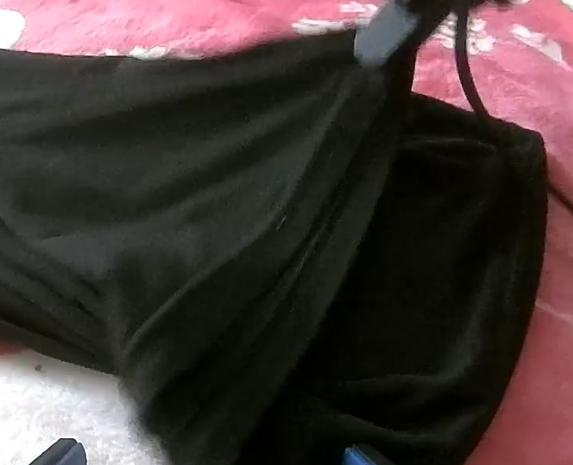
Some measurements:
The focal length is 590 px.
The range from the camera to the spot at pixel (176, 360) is 168 mm.
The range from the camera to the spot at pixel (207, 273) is 196 mm.
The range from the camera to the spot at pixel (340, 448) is 155 mm.
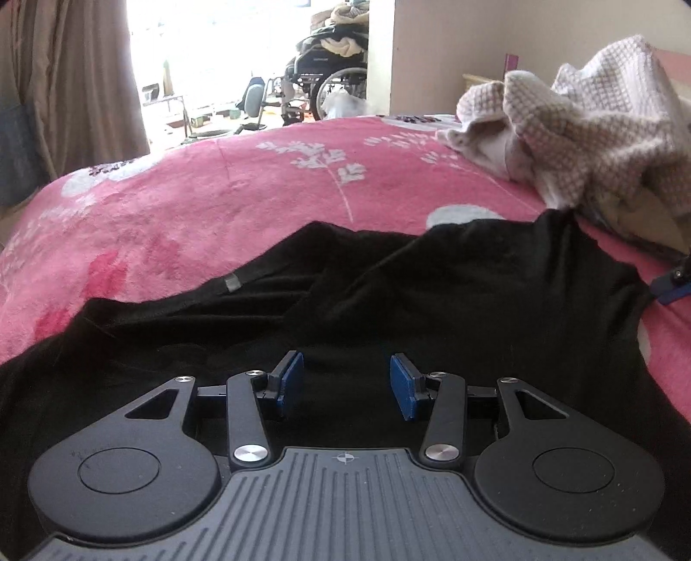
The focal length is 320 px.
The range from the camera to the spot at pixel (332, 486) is 52 mm.
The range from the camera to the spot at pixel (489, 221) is 290 mm.
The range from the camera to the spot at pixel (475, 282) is 224 mm.
